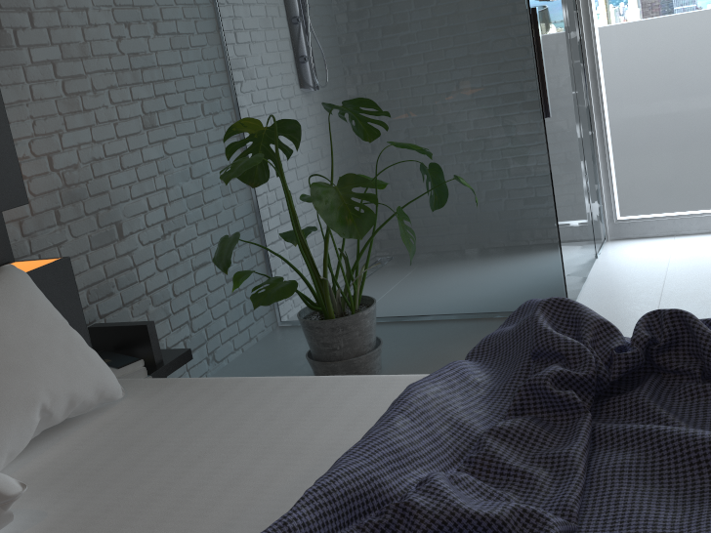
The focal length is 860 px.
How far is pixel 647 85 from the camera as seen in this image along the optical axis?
4.39m

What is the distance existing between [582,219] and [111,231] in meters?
2.15

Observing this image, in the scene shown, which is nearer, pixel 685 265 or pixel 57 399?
pixel 57 399

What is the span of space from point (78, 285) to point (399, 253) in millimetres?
1422

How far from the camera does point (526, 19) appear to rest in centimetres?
332

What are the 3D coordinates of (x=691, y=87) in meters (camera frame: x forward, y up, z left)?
(4.31, 0.92, -1.72)

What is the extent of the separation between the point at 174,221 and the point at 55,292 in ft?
3.43

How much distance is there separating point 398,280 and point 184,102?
121 cm

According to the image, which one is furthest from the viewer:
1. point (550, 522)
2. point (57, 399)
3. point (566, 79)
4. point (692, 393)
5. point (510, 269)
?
point (566, 79)

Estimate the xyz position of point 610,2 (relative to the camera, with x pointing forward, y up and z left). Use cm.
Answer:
(434, 137, -132)

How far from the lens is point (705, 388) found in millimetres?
1457

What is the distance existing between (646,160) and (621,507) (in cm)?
359

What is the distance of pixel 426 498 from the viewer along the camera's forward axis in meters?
1.19

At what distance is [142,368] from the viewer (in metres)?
2.78

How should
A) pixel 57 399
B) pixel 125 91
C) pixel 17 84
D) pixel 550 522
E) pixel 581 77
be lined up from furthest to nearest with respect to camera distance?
pixel 581 77 → pixel 125 91 → pixel 17 84 → pixel 57 399 → pixel 550 522

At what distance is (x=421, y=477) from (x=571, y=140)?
2937mm

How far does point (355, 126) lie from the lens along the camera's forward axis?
334 cm

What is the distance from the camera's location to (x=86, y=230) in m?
3.05

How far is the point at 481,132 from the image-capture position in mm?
3527

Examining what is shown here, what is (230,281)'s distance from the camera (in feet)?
12.6

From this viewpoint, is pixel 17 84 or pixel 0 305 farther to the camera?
pixel 17 84

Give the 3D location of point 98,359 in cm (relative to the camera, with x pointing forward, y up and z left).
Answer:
(220, -23, 64)

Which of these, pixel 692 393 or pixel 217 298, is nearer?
pixel 692 393
